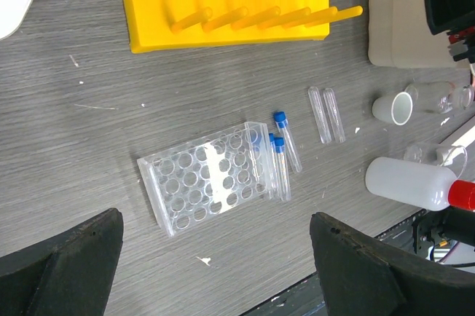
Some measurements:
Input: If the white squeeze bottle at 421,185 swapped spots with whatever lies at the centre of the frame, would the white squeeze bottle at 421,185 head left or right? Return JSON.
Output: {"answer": "left"}
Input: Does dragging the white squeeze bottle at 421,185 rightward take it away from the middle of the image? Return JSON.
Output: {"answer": "yes"}
